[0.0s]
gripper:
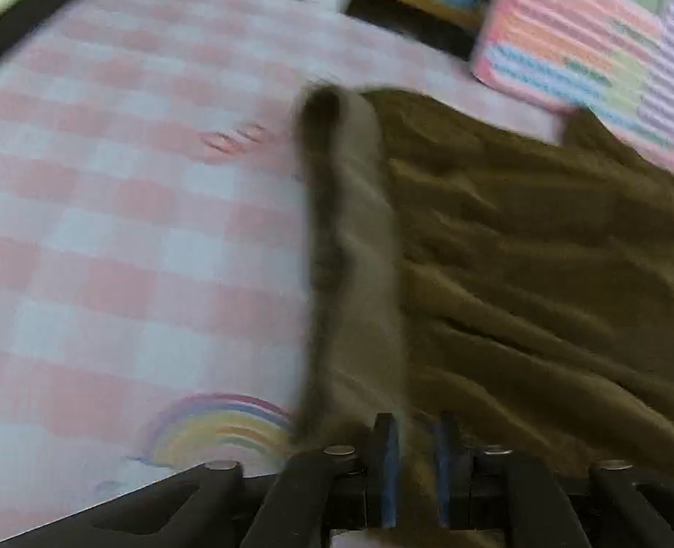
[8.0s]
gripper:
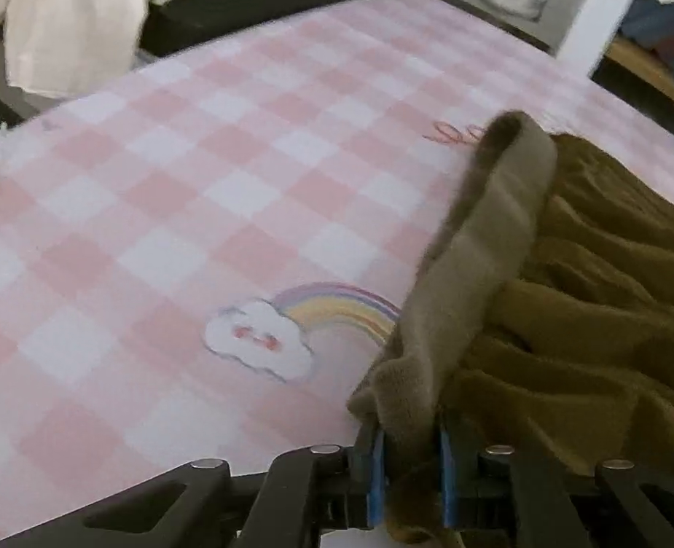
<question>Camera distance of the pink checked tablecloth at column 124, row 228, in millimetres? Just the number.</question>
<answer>210</answer>
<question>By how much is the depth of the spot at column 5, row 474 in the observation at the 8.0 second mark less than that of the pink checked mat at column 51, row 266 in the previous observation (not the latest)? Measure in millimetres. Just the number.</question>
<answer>64</answer>
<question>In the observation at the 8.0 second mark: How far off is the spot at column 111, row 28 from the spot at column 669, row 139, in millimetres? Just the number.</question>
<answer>486</answer>
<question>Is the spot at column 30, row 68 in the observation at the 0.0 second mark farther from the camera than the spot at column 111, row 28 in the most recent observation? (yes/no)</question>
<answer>no</answer>
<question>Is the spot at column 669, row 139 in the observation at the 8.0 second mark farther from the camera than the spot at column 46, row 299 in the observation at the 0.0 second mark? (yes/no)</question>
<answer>yes</answer>
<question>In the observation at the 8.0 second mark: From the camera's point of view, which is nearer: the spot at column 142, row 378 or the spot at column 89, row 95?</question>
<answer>spot at column 142, row 378</answer>
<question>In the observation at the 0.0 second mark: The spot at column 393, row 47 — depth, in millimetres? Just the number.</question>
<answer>455</answer>
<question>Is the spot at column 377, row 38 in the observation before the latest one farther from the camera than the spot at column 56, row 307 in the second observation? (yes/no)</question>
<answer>yes</answer>
